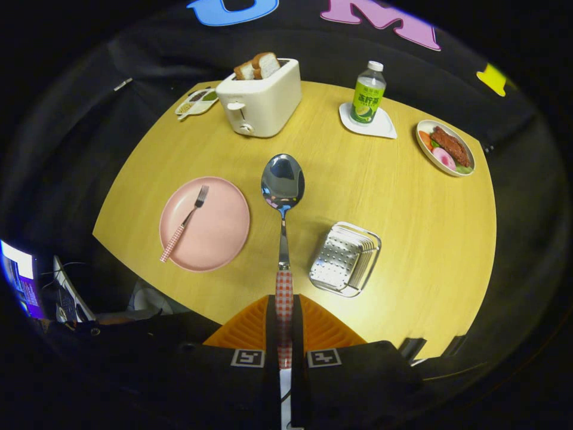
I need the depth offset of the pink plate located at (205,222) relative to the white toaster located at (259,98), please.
2.8 inches
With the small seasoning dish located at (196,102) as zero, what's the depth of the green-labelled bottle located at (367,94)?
-8.4 inches
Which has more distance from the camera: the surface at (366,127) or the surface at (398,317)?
the surface at (366,127)
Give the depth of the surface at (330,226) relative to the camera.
13.8 inches
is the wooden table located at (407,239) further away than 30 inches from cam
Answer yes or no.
no
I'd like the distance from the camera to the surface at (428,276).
11.5 inches
